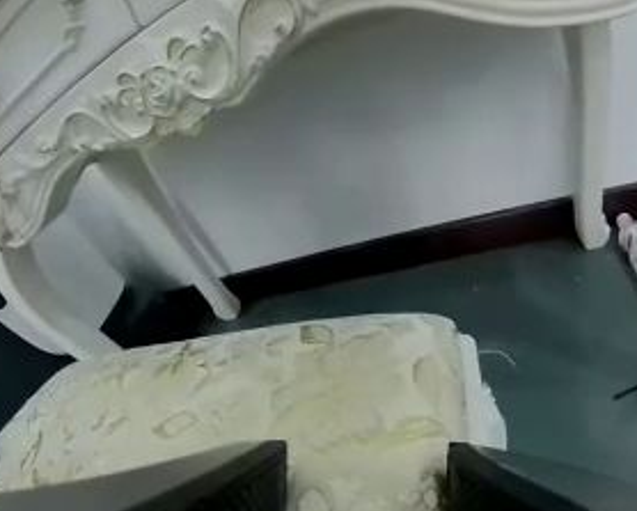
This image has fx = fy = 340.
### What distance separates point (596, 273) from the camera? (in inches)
Roughly 22.5 inches from the viewpoint.

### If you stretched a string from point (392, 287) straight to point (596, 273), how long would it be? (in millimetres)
They're about 460 millimetres apart.

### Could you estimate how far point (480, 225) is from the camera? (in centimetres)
Around 73.5 centimetres.

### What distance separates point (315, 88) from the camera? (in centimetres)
About 63.8 centimetres.

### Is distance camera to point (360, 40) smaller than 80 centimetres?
Yes.

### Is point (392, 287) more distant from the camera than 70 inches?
No.

